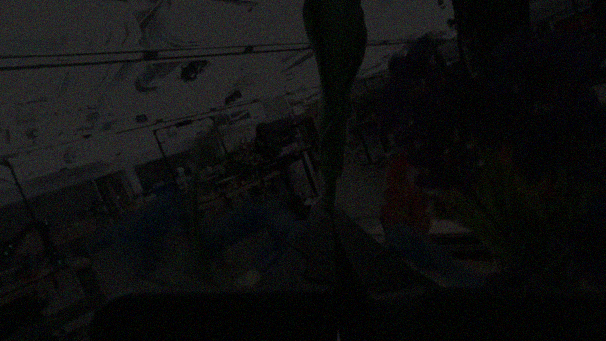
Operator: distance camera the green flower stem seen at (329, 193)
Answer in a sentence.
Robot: The camera is separated from the green flower stem seen at (329, 193) by 11 cm.
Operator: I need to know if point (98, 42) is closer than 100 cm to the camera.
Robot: No.
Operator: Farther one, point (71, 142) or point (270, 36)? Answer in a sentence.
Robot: Of point (71, 142) and point (270, 36), the one with the larger depth is point (71, 142).
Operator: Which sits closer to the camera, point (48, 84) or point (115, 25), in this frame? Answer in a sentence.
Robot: Between point (115, 25) and point (48, 84), the nearer to the camera turns out to be point (115, 25).
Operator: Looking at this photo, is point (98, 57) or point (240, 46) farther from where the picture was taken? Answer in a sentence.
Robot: Of the two, point (98, 57) and point (240, 46), the farther is point (240, 46).
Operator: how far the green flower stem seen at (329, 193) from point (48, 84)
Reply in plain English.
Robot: Straight-line distance, the green flower stem seen at (329, 193) to point (48, 84): 453 cm.
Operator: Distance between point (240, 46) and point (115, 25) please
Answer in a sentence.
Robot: The segment joining point (240, 46) and point (115, 25) has a length of 129 cm.
